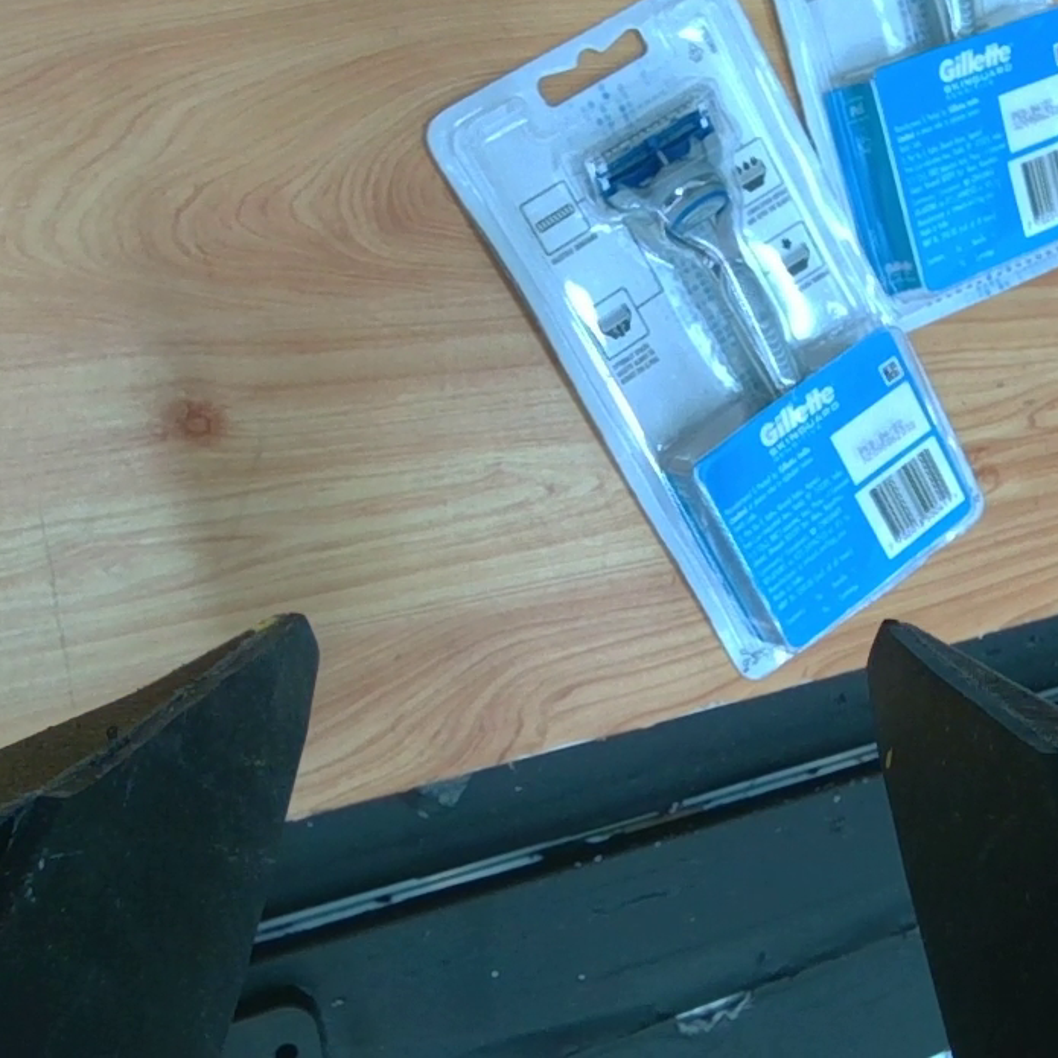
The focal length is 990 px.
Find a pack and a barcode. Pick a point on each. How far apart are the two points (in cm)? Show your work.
Pack: at (649, 203), depth ≈ 27.7 cm
Barcode: at (912, 497), depth ≈ 31.1 cm
Difference across the image ≈ 11.8 cm
Depth difference = 31.1 − 27.7 = 3.4 cm
Total distance = √(difference across the image² + depth difference²) = √(11.8² + 3.4²) = 12.3 cm
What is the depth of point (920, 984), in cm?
35.7
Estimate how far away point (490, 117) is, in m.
0.271
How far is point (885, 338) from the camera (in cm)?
30.1
